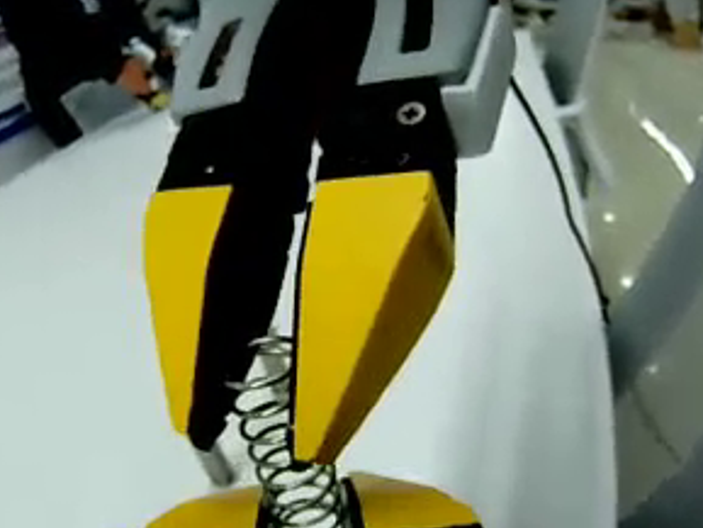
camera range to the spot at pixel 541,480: 25.7 centimeters.
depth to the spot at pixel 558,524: 23.2 centimeters.
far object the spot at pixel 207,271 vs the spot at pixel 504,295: The spot at pixel 504,295.
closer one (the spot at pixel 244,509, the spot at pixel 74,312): The spot at pixel 244,509.
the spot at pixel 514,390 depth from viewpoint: 31.8 centimeters.
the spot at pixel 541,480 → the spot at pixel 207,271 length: 24.6 centimeters.
